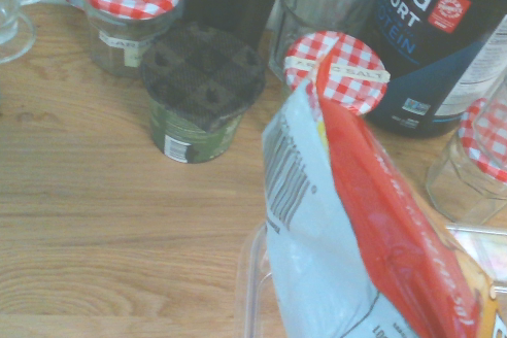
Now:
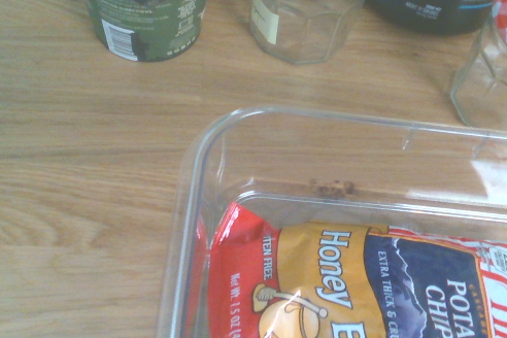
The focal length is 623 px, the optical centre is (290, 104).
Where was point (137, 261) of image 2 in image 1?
[196, 326]
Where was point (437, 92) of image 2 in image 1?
[416, 185]
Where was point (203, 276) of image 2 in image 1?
[247, 337]
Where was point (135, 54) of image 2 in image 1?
[186, 158]
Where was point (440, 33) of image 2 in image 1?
[417, 138]
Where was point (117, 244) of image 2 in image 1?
[181, 313]
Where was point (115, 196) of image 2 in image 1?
[176, 274]
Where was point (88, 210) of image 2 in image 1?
[156, 286]
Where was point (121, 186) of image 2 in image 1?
[180, 265]
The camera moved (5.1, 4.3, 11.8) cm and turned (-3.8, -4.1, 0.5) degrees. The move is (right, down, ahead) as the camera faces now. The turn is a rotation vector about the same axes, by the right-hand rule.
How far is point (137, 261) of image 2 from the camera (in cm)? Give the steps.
In image 1: (196, 326)
Lens distortion: small
Corrected for the turn = (196, 326) rotated by (3.8, 4.1, -0.5) degrees = (244, 279)
Disparity in x = 244 - 137 = 107 px
Pixels from centre = 244 - 290 = -46 px
Depth = (focal length * move right - pixels from centre * move ahead) / disparity = (623 * 5.1 - (-46) * 11.8) / 107 = (3177.3 - (-542.8)) / 107 = 3720.1 / 107 = 34.8 cm
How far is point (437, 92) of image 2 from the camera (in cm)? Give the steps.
In image 1: (416, 185)
Lens distortion: small
Corrected for the turn = (416, 185) rotated by (3.8, 4.1, -0.5) degrees = (463, 143)
Disparity in y = 143 - 92 = 51 px
Pixels from centre = 143 - 104 = 39 px
Depth = (focal length * move down - pixels from centre * move ahead) / disparity = (623 * 4.3 - 39 * 11.8) / 51 = (2678.9 - 460.2) / 51 = 2218.7 / 51 = 43.5 cm
